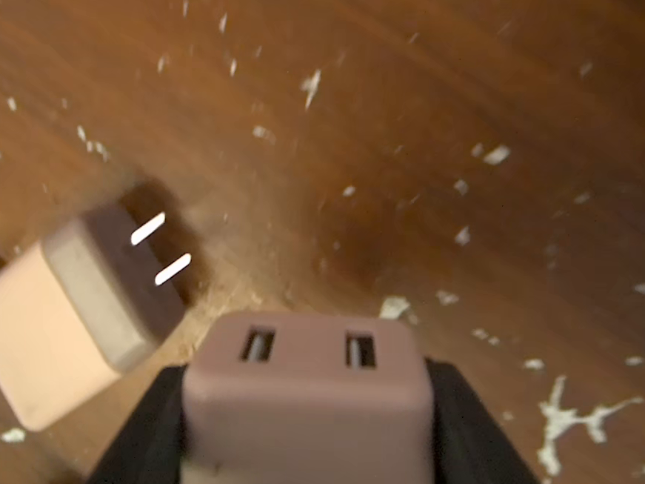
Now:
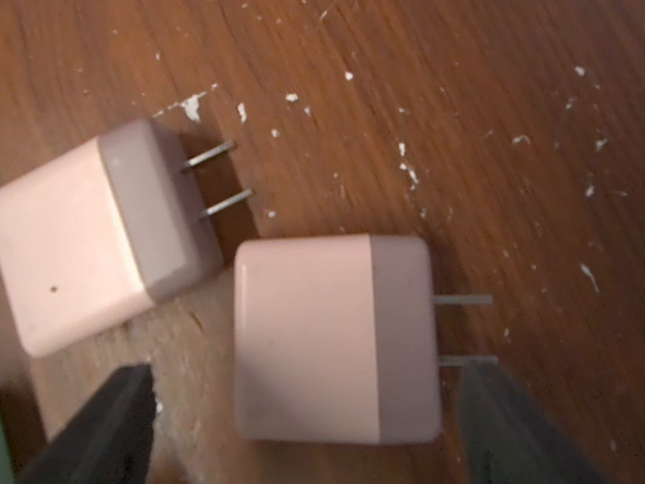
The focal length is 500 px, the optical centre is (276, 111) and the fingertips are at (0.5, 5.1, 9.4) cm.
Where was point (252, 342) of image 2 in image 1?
[1, 370]
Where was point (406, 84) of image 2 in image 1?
[58, 79]
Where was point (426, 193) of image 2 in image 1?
[117, 155]
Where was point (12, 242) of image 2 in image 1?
out of view
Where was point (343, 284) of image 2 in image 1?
[39, 288]
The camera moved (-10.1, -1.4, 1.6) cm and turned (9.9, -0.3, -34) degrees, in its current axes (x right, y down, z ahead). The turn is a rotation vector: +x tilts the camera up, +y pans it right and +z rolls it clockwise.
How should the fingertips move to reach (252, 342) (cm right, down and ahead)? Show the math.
Same point in image 1: (1, 370)
Lens distortion: small
Without the rotation = (1, 370) rotated by (-9.9, 0.3, 34) degrees = (-147, 261)
Disparity in x = -147 - 252 = -399 px
Pixels from centre = -147 - 276 = -423 px
Depth = (focal length · move right - pixels from centre · move ahead) / disparity = (500 · (-10.1) - (-423) · 1.6) / (-399) = (-5050 - (-676.8)) / (-399) = -4373.2 / (-399) = 11.0 cm
Right of the camera ≈ -0.5 cm
Down from the camera ≈ 4.7 cm
From the fingertips = (right, down, depth) - fingertips = (-0.5, 4.7, 11.0) - (0.5, 5.1, 9.4) = (-1.0, -0.4, 1.6) cm
Would closing now pinch that exact spot? no
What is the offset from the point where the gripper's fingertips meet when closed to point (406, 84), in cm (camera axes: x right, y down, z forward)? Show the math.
Same point in image 1: (58, 79)
Lens distortion: small
Without the rotation = (58, 79) rotated by (-9.9, 0.3, 34) degrees = (94, 47)
Disparity in x = 94 - 406 = -312 px
Pixels from centre = 94 - 276 = -182 px
Depth = (focal length · move right - pixels from centre · move ahead) / disparity = (500 · (-10.1) - (-182) · 1.6) / (-312) = (-5050 - (-291.2)) / (-312) = -4758.8 / (-312) = 15.3 cm
Right of the camera = (x - centre x) · depth / focal length = (406 - 276) · 15.3 / 500 = 4.0 cm
Down from the camera = (y - centre y) · depth / focal length = (84 - 111) · 15.3 / 500 = -0.8 cm
From the fingertips = (right, down, depth) - fingertips = (4.0, -0.8, 15.3) - (0.5, 5.1, 9.4) = (3.5, -5.9, 5.9) cm
Would closing now pinch that exact spot? no
